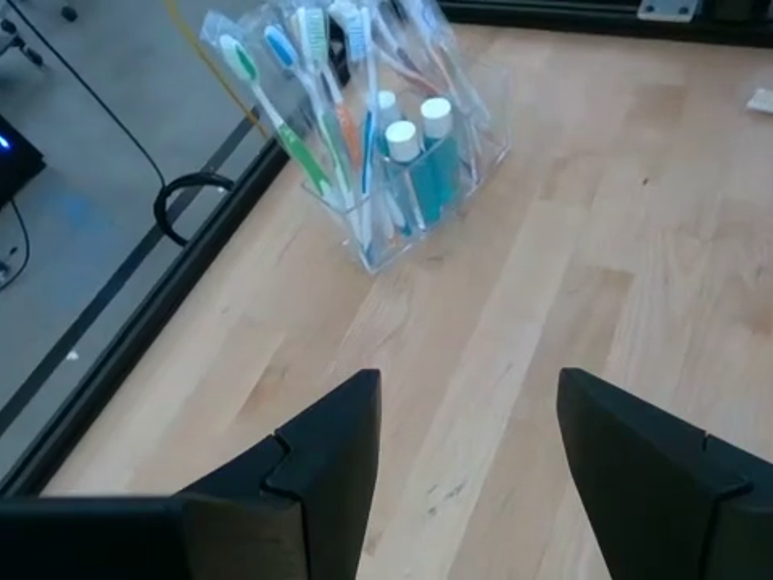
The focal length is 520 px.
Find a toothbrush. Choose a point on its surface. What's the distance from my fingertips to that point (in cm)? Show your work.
Where the fingertips would meet: pixel (466, 386), depth ≈ 11.0 cm
Toothbrush: pixel (237, 57), depth ≈ 32.5 cm
Ahead = object depth - fingertip depth = 32.5 - 11.0 = 21.5 cm
Right of the fingertips ≈ -12.3 cm
Down from the fingertips ≈ -16.8 cm
Distance = √(ahead² + right² + down²) = √(21.5² + (-12.3)² + (-16.8)²) = 29.9 cm
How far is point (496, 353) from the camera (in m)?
0.375
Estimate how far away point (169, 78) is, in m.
2.315
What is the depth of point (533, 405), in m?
0.351
